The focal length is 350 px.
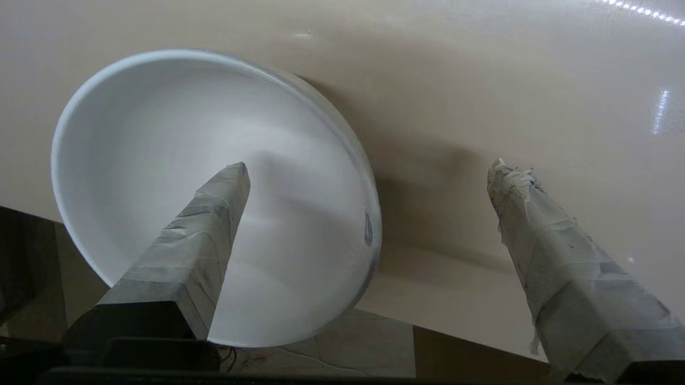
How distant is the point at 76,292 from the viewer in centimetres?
153.7

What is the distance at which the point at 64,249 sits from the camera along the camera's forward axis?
1.434 meters

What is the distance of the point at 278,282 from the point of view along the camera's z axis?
167 mm
